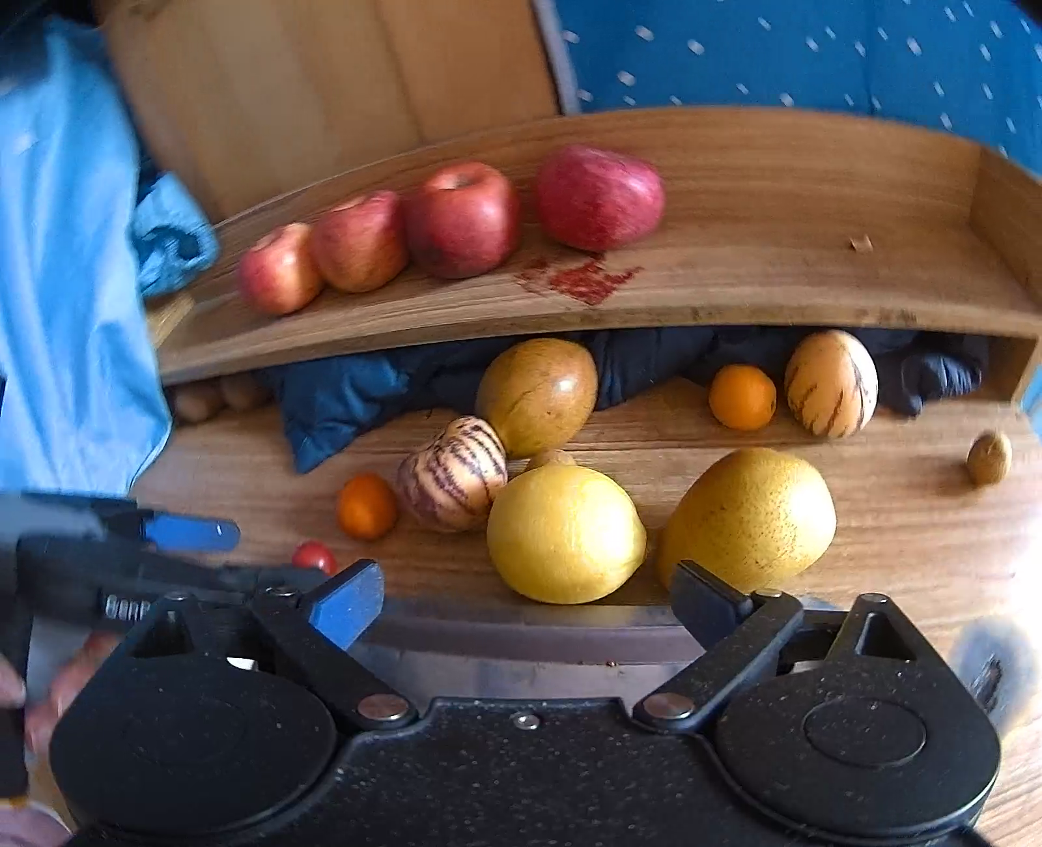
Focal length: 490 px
Q1. The brownish round fruit located at [537, 395]: how wide? Round it. Write numbers in words.
A1. Six centimetres

Q2. How far does the camera sit from the cherry tomato? Round it. Write numbers in words.
A2. Twenty-two centimetres

